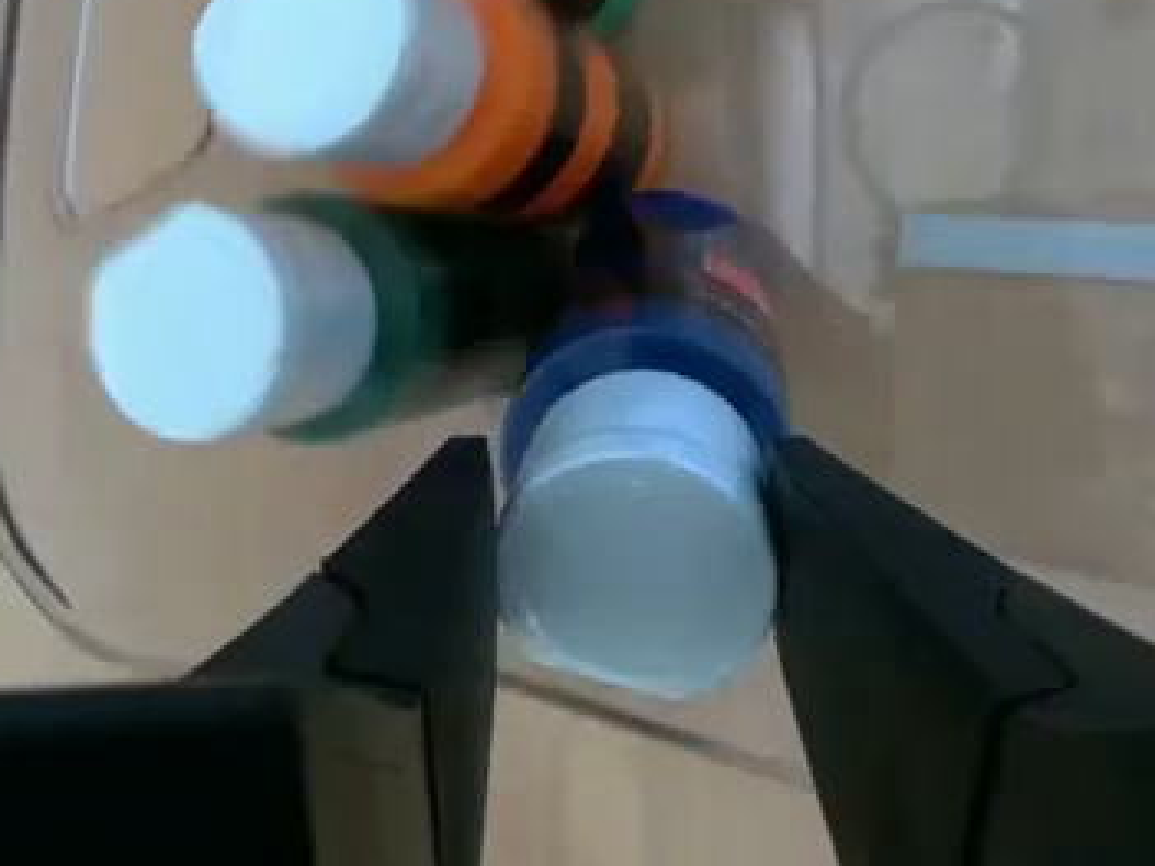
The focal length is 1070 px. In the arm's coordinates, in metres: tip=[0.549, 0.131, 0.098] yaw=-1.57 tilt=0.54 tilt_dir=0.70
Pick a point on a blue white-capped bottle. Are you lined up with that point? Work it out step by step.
Blue white-capped bottle: at (633, 462)
Where the gripper would land: (633, 477)
Gap right in the image ≈ 0.006 m
Gap up in the image ≈ 0.003 m
Image right, in the arm's axes = (cos(yaw), sin(yaw)) = (cos(-1.57), sin(-1.57)) = (0.001, -1.000)
Image up, in the arm's axes = (-sin(yaw), cos(yaw)) = (1.000, 0.001)
Move = gap right × image right + gap up × image up = 0.006 × (0.001, -1.000) + 0.003 × (1.000, 0.001) = (0.003, -0.006) m
Target = tip + move = (0.549, 0.131) + (0.003, -0.006) = (0.552, 0.125) m
Length of the move = √(0.003² + (-0.006)²) = 0.007 m
Lined up (within 0.02 m)? 0.007 < 0.02, so yes
